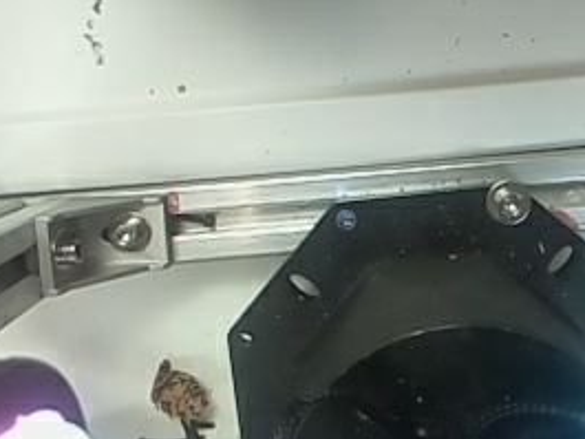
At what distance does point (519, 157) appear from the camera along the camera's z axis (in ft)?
0.907

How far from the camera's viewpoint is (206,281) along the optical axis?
0.293 meters

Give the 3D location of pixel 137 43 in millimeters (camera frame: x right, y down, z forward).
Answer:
(-62, -69, 287)

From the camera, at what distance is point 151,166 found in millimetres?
289

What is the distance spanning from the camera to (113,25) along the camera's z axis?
288 mm

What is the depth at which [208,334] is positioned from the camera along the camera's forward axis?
29.4cm

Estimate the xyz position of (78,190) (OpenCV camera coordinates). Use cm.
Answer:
(-8.5, -1.1, 29.4)

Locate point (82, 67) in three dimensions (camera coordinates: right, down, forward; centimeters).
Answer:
(-8.4, -6.0, 29.0)

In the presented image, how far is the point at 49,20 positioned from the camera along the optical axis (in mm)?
290

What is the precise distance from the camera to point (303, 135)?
0.283 metres

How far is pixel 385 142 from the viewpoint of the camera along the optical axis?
0.919 ft

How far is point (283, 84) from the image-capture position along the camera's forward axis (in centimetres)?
28.3
